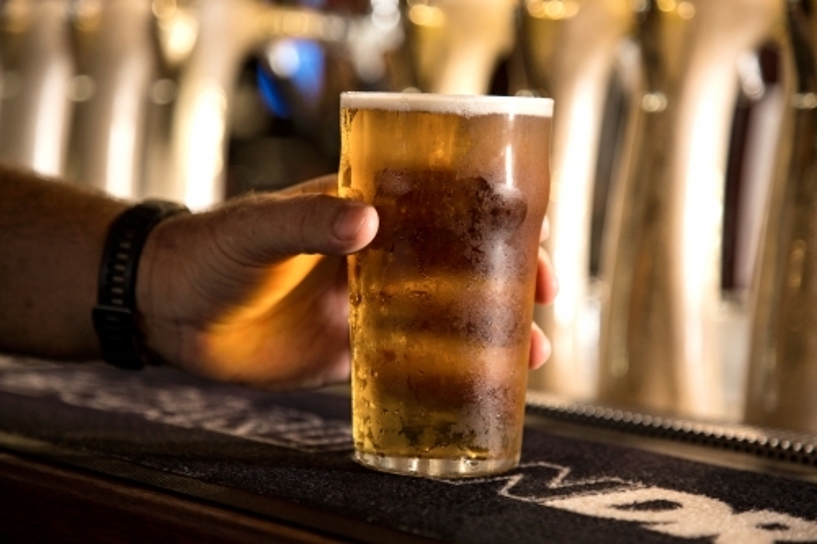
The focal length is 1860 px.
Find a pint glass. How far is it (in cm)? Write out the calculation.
Pixel: (443, 276)
Edge pixels: (437, 476), (450, 97)
Size in the image = sqrt((450 - 437)**2 + (476 - 97)**2) = 379 px
Physical size ~ 13.6 cm
Distance from the camera = focal length * physical size / size in the image = 1860 * 13.6 / 379 = 66.7 cm
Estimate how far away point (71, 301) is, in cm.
82.0
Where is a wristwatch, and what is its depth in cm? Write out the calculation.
Pixel: (123, 285)
Edge pixels: (113, 365), (141, 203)
Size in the image = sqrt((141 - 113)**2 + (365 - 203)**2) = 164 px
Physical size ~ 7.1 cm
Distance from the camera = focal length * physical size / size in the image = 1860 * 7.1 / 164 = 80.5 cm
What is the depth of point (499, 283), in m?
0.667
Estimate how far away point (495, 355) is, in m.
0.670
